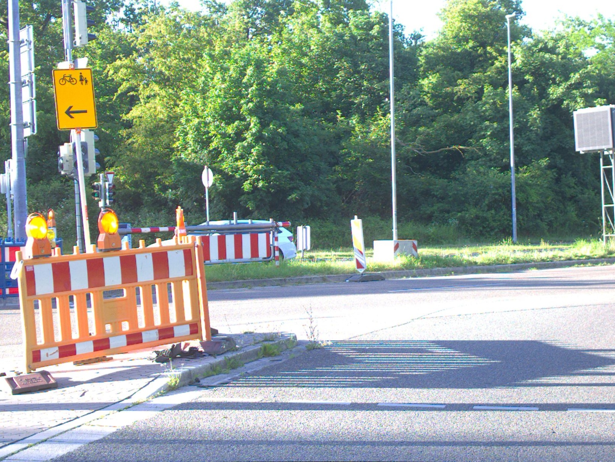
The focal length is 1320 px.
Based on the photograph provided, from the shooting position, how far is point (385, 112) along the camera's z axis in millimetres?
67193

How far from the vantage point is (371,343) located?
14394 mm

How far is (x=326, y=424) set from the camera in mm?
9202

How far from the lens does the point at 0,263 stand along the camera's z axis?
22.6 metres

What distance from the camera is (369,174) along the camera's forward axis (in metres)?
60.2

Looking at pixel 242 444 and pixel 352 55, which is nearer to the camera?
pixel 242 444

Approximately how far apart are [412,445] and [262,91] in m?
47.7

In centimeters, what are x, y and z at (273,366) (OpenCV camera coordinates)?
(-32, 128, 1253)

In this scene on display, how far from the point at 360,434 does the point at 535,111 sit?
5550 cm

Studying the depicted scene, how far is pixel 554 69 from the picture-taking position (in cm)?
6587

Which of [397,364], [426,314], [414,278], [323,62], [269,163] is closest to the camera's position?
[397,364]

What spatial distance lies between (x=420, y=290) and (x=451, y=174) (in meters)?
42.1

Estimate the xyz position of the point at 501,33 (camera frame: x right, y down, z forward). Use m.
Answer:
(10.01, -10.11, 67.72)

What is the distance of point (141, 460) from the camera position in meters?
7.91

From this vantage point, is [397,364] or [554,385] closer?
[554,385]

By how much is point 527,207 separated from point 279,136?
12061 millimetres

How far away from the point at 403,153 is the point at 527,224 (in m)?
6.41

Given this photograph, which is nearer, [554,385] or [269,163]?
[554,385]

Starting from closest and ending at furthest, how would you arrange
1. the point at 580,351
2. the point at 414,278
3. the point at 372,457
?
the point at 372,457 → the point at 580,351 → the point at 414,278

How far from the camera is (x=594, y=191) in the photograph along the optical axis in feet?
214

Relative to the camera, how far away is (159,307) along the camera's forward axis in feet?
68.4

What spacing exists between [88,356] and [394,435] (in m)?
3.57

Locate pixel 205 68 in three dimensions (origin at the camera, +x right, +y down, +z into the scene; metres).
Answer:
(-4.87, -7.73, 63.15)
